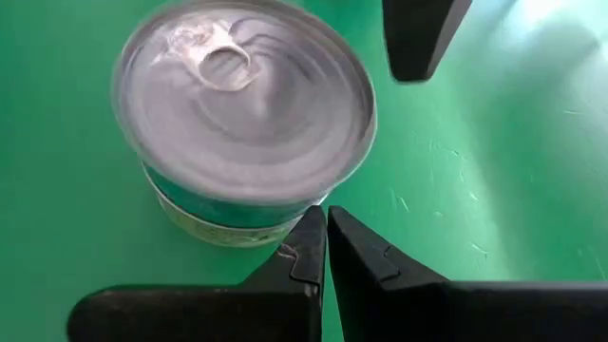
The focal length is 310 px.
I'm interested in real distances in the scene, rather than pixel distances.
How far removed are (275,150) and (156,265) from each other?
0.080 metres

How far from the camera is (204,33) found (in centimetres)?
9.8

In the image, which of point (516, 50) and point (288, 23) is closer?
point (288, 23)

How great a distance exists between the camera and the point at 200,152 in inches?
3.27

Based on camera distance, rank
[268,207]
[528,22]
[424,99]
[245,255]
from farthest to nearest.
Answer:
[528,22] > [424,99] > [245,255] > [268,207]

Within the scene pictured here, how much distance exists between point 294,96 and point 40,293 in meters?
0.119

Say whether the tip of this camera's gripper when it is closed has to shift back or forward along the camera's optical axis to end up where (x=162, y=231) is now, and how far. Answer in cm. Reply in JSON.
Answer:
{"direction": "forward", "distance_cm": 2.6}

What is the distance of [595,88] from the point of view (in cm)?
29.3

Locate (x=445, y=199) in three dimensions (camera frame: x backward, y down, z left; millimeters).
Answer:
(-183, 18, -85)

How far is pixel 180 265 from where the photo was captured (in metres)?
0.131

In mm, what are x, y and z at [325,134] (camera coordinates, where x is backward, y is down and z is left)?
(-97, -11, -7)

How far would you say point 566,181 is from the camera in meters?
0.218

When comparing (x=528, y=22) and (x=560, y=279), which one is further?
(x=528, y=22)

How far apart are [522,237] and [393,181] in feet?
0.286

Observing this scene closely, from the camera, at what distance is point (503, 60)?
0.908 feet

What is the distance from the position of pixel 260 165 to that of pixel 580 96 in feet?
1.101

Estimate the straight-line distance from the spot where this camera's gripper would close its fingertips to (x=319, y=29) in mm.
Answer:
68

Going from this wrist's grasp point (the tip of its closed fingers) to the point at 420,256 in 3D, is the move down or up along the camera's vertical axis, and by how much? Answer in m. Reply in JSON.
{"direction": "down", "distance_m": 0.027}

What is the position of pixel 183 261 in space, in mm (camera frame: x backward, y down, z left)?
(-132, 39, 51)

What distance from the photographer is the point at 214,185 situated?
0.263ft

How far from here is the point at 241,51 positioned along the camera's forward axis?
0.098 meters

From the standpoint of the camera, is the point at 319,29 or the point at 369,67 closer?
the point at 319,29

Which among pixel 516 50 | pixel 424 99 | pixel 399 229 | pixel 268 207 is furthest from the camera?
pixel 516 50

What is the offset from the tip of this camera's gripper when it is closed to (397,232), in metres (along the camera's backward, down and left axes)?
(-0.056, 0.015, -0.040)

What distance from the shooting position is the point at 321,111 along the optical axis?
0.327 ft

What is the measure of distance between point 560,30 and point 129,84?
17.15 inches

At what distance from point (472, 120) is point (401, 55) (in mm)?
163
